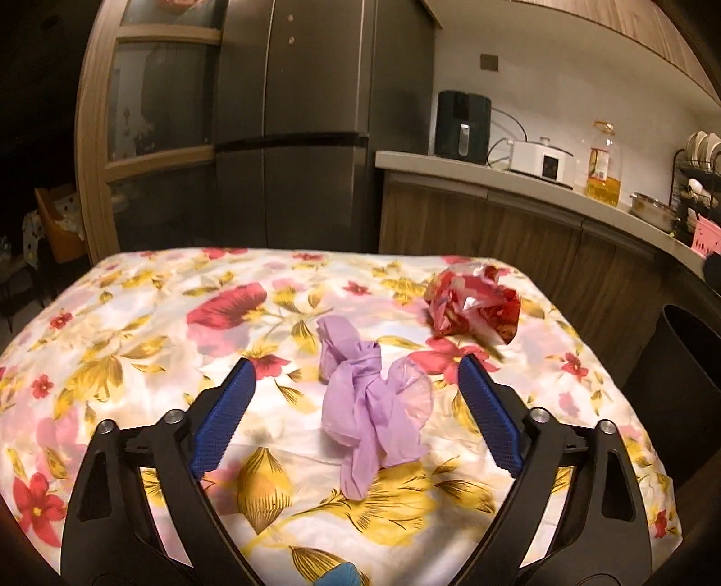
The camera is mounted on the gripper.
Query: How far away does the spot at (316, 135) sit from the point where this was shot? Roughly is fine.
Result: about 70 cm
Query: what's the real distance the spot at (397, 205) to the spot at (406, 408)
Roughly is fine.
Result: about 73 cm
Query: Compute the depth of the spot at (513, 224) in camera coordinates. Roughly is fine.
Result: about 65 cm
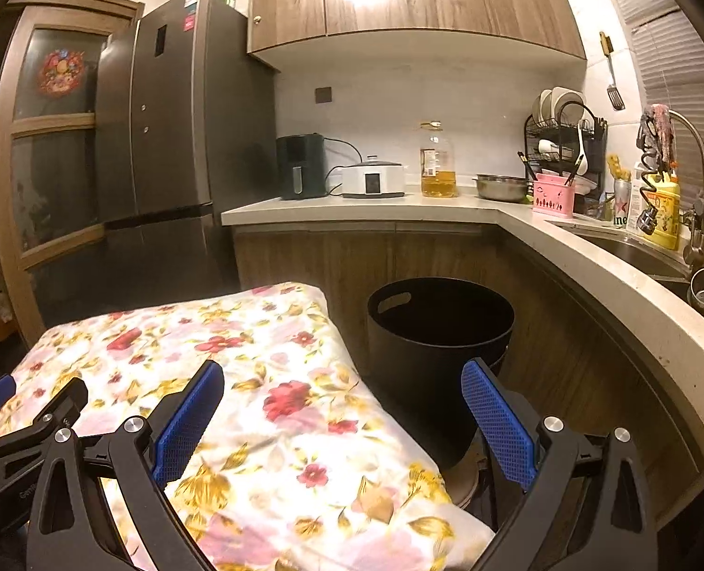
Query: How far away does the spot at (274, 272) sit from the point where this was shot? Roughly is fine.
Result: about 106 cm
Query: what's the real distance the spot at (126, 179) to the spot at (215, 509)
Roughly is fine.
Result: about 124 cm
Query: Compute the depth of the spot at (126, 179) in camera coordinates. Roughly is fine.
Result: about 88 cm
